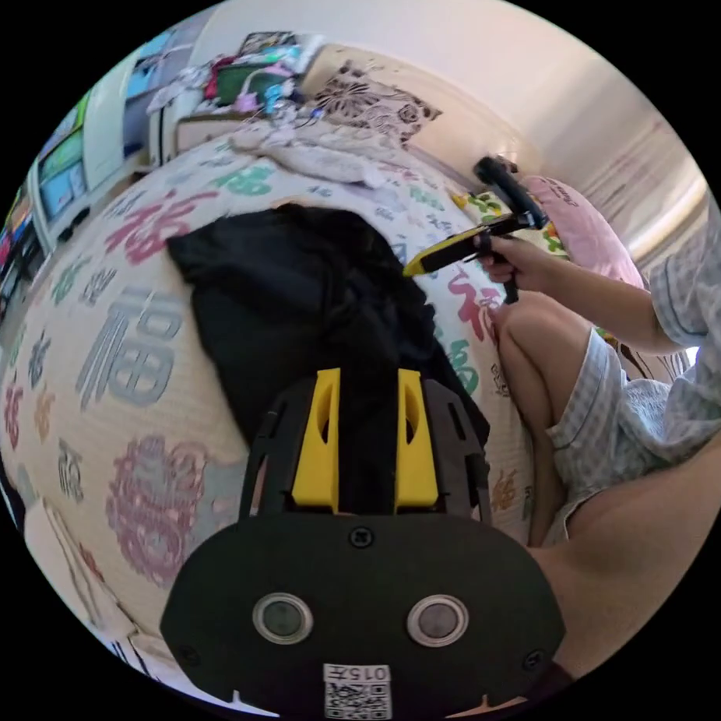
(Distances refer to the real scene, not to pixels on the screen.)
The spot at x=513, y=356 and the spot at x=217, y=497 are 0.49 m apart.
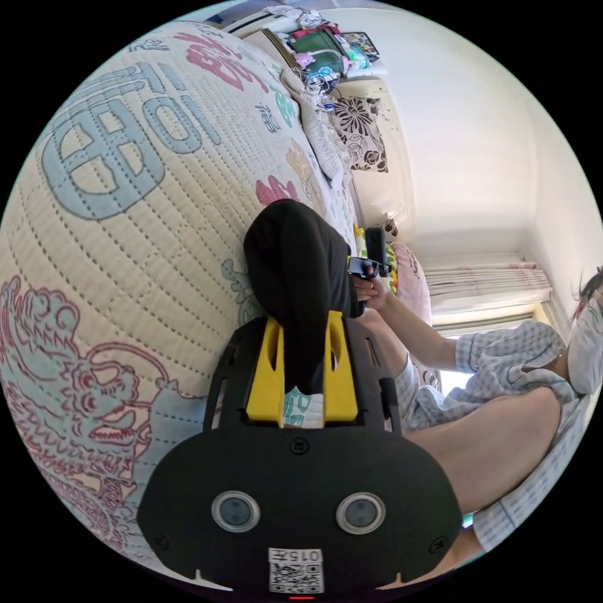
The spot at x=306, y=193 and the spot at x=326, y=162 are 0.32 m apart.
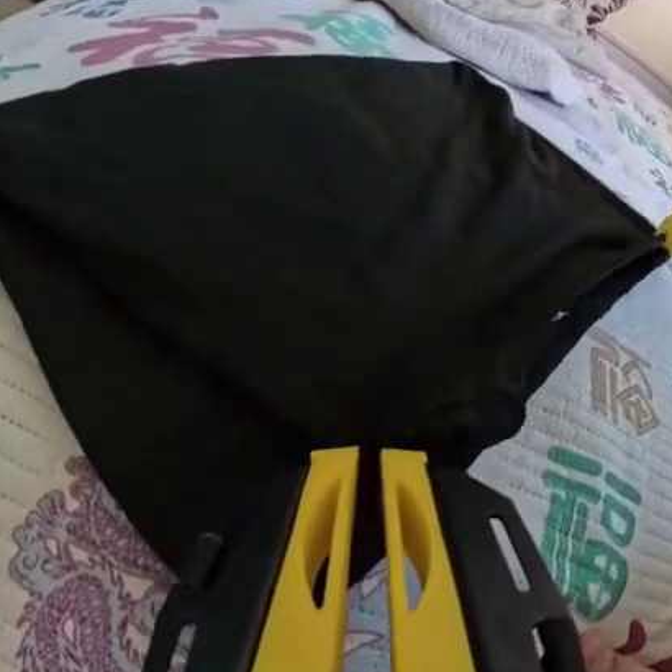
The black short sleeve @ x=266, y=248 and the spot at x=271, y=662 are 0.20 m apart.
